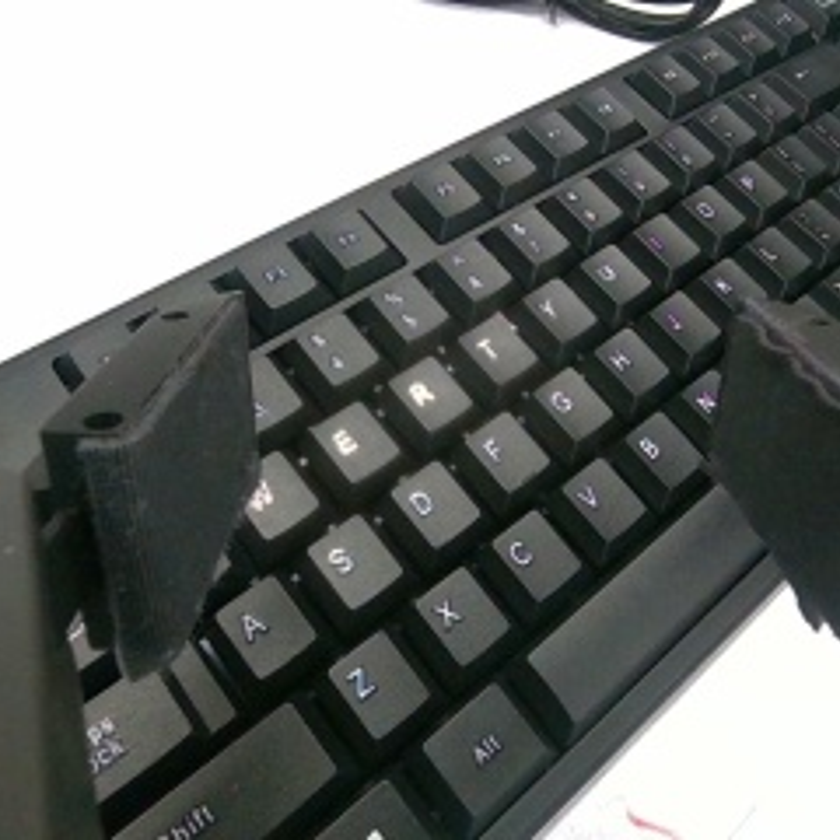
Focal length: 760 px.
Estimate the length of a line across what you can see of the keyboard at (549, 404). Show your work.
Real span: about 13.2 cm
Edges: (429, 157), (684, 679)
Span in the image = sqrt((684 - 429)^2 + (679 - 157)^2) = 581 px
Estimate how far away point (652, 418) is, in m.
0.16
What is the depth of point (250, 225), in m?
0.19
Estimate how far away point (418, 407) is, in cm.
15.2
